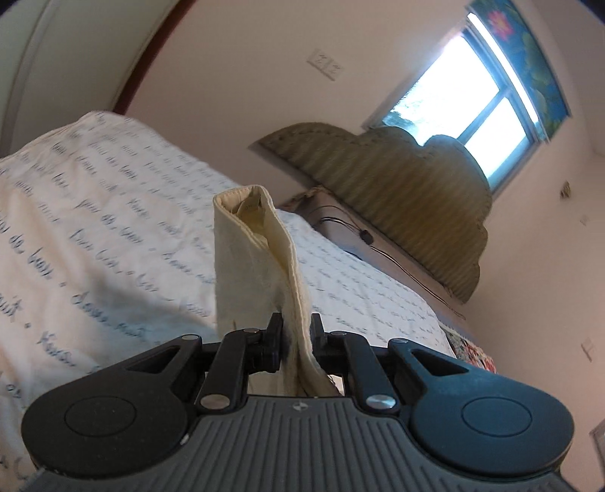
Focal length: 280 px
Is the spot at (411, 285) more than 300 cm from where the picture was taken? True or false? False.
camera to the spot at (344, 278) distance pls 74.0 cm.
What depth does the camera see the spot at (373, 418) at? 5.5 cm.
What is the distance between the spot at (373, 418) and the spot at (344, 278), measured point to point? 69.2 cm.
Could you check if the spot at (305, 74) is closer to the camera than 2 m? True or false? True.
